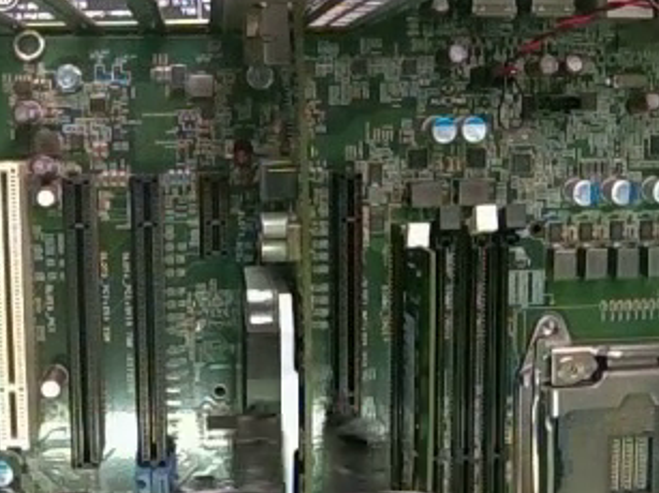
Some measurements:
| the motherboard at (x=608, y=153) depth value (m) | 0.28 |
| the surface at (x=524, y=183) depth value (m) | 0.27 |
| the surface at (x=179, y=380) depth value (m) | 0.27 |
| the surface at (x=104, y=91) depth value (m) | 0.25 |
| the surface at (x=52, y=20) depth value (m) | 0.23 |
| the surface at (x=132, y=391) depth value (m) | 0.27 |
